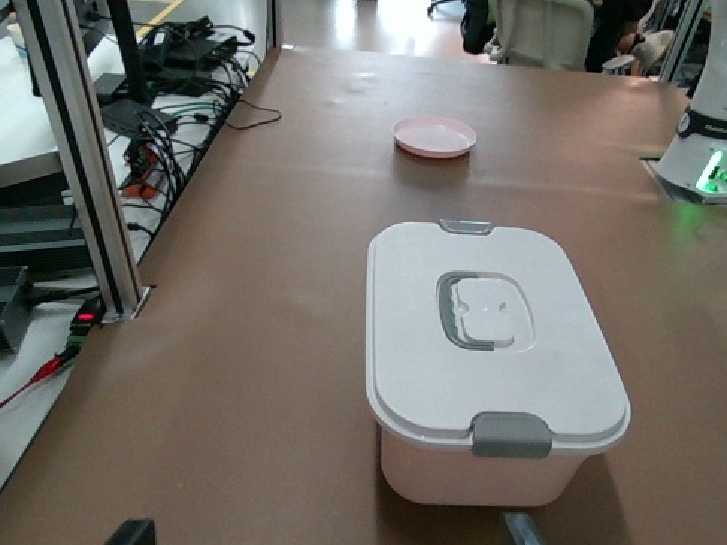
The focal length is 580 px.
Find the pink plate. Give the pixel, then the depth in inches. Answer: x=435, y=135, 50.5 inches
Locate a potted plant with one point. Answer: There isn't a potted plant in this view.
